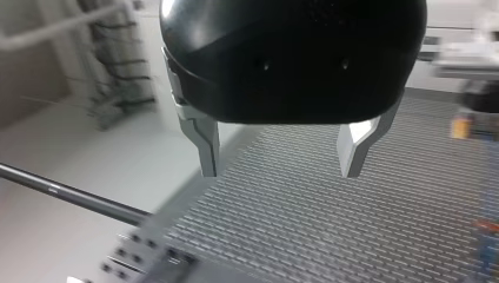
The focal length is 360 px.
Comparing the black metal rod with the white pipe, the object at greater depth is the white pipe.
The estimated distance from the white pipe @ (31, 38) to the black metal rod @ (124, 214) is 141 centimeters.
